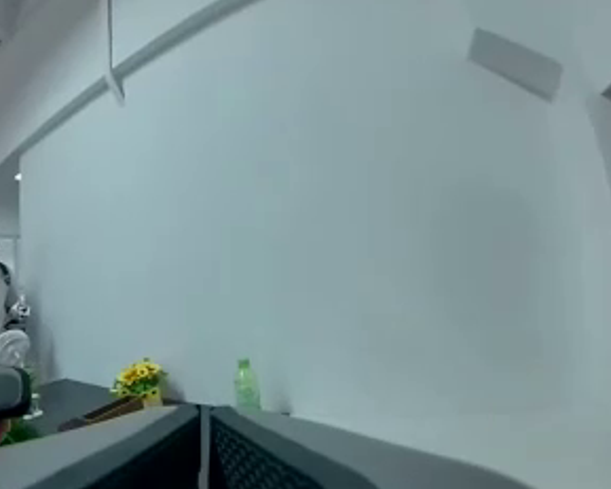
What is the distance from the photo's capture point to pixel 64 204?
3.043 feet

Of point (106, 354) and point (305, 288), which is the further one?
point (106, 354)

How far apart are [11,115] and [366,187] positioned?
158.9 centimetres

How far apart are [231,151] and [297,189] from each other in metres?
0.196

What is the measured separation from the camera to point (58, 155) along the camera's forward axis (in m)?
0.950

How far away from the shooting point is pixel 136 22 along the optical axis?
2.694ft

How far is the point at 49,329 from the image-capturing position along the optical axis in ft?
3.059

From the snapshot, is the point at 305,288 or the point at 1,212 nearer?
the point at 305,288

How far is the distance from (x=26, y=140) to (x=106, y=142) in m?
0.534

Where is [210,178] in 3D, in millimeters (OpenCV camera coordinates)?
(-232, -168, 771)

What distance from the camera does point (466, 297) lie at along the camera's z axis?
0.637m

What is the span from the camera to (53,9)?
0.966 meters

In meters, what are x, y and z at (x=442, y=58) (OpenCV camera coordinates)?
(0.316, -0.391, 0.658)

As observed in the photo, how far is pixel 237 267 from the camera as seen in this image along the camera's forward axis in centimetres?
74.4

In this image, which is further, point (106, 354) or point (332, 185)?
point (106, 354)

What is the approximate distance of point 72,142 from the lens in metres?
0.927

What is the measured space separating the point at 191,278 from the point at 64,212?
0.625 metres

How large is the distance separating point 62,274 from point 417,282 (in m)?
1.118

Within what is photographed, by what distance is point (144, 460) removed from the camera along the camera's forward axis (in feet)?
0.201

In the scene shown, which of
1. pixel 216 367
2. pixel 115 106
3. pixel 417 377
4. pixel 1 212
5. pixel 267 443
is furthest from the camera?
pixel 1 212

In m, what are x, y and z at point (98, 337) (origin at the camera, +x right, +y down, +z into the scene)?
(-0.655, 0.311, 0.859)

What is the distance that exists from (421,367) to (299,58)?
729 mm

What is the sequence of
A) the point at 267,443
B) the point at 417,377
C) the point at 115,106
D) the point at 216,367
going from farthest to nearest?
the point at 115,106
the point at 216,367
the point at 417,377
the point at 267,443
